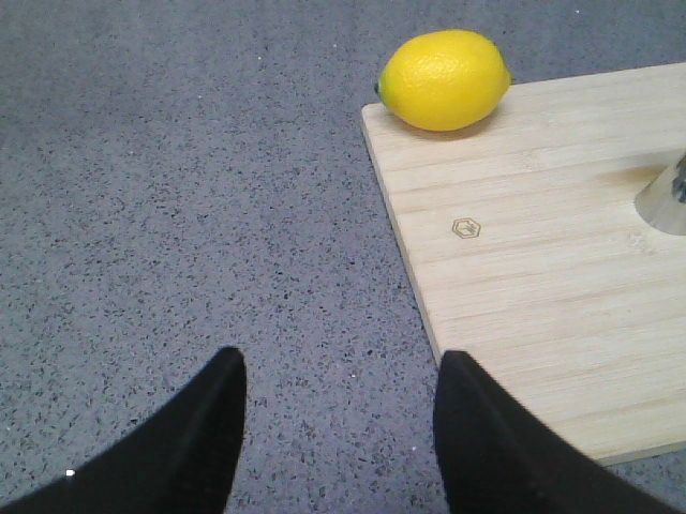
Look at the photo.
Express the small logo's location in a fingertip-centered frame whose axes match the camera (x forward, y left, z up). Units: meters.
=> (0.205, -0.075, 0.038)
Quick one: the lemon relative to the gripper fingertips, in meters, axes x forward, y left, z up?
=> (0.222, -0.066, 0.132)
